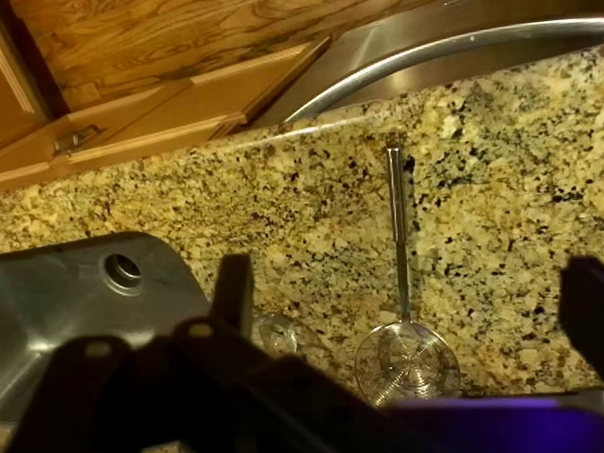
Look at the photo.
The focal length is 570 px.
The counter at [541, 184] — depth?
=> about 62.6 centimeters
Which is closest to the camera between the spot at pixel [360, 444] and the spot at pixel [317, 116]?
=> the spot at pixel [360, 444]
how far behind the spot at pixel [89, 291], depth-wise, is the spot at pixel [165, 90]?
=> about 28.9 centimeters
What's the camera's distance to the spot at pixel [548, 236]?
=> about 65.3 centimeters
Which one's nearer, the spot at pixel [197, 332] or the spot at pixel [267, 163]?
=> the spot at pixel [197, 332]
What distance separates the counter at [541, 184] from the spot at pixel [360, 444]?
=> about 60.9 centimeters
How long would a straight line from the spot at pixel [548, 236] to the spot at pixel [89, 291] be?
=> about 103.2 centimeters
